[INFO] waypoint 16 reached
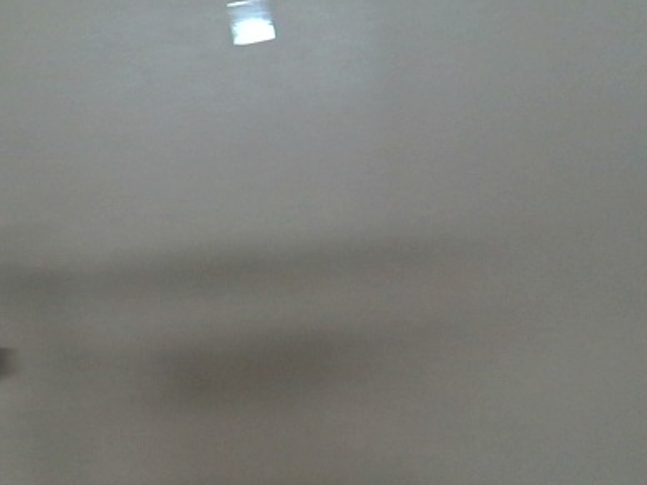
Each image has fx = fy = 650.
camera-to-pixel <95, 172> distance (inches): 19.4
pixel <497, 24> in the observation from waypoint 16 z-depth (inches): 19.8
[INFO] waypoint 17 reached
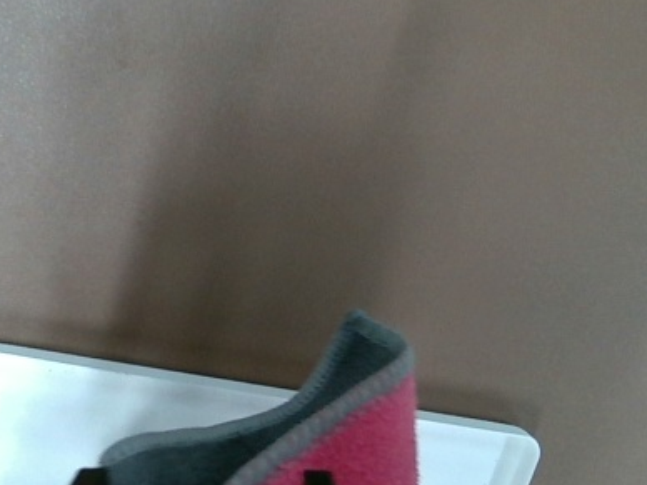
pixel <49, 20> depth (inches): 7.9
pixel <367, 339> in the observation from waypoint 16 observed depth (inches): 21.2
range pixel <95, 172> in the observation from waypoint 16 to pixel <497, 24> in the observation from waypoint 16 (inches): 12.8
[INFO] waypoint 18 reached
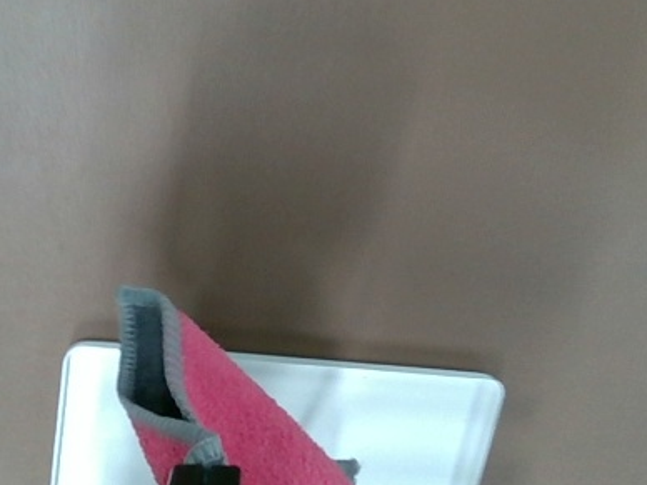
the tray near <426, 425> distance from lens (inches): 14.6
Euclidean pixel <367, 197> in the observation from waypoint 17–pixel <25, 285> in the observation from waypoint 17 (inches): 5.1
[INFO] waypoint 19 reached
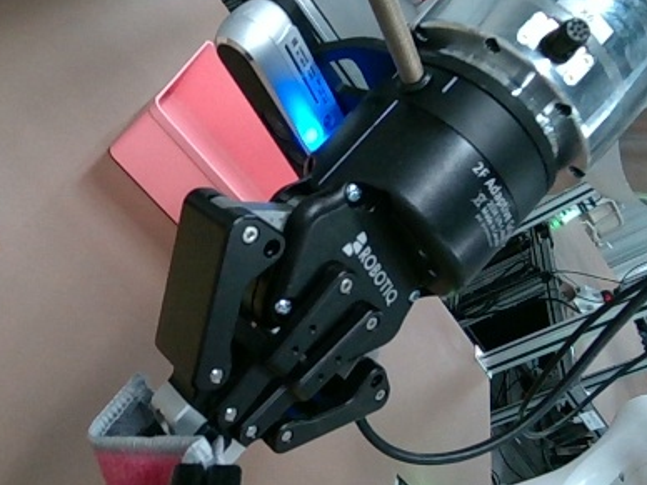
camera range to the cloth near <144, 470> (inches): 6.8
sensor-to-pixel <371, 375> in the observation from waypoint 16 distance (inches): 21.4
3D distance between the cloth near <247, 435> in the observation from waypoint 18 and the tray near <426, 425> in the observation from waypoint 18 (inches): 8.1
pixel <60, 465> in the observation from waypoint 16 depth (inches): 20.9
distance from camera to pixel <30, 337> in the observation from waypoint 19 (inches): 21.9
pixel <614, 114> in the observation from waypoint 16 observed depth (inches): 20.6
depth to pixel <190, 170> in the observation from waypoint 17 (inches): 8.9
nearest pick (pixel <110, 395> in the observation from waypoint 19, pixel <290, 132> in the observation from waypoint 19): pixel <290, 132> in the observation from waypoint 19
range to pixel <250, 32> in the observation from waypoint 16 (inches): 19.1
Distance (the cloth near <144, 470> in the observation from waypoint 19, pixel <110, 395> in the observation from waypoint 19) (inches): 18.1
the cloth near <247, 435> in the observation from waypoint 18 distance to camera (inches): 7.4
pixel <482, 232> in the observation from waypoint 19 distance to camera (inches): 9.8
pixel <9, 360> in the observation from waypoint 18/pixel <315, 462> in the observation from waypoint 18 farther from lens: pixel <9, 360> in the observation from waypoint 18
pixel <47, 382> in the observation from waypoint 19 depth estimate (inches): 21.7
